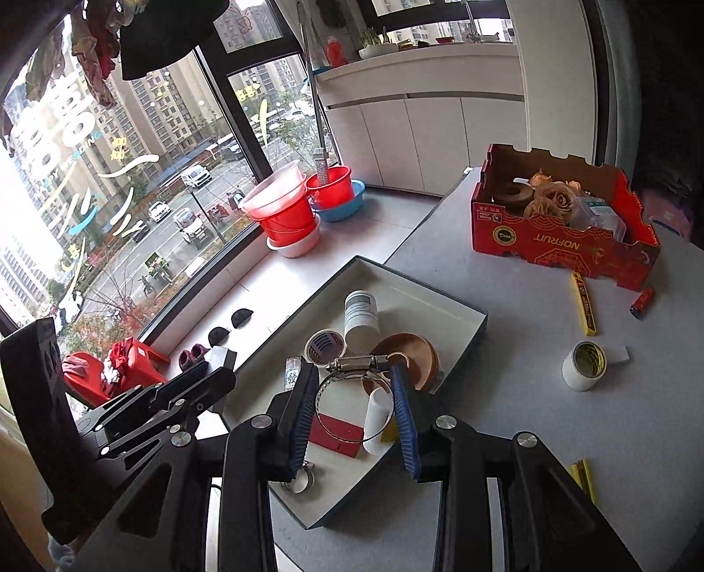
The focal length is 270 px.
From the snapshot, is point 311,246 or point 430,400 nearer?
point 430,400

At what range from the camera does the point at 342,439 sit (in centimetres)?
24.4

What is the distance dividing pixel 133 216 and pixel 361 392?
1441mm

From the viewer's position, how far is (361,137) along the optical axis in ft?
4.419

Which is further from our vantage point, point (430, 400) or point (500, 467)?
point (430, 400)

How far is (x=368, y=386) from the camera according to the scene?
27.2cm

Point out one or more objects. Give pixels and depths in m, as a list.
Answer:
- metal hose clamp (352, 398): 0.284 m
- open white tray (444, 299): 0.306 m
- white bottle (361, 315): 0.292 m
- red card (339, 430): 0.254 m

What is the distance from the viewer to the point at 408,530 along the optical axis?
0.180 m

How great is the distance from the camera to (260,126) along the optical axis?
1266 millimetres

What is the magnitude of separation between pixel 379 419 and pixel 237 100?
159.4 centimetres

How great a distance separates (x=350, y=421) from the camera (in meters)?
0.267

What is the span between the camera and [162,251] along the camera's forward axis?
118.6 cm

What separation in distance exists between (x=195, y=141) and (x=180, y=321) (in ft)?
3.243

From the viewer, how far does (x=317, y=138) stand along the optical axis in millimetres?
1353

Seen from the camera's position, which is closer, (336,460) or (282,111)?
(336,460)

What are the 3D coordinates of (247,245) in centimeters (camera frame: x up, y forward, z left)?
(32.0, 146.4, 62.7)

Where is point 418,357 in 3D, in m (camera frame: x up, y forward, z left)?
(-0.057, 0.264, -0.064)

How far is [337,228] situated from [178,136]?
1.060 metres
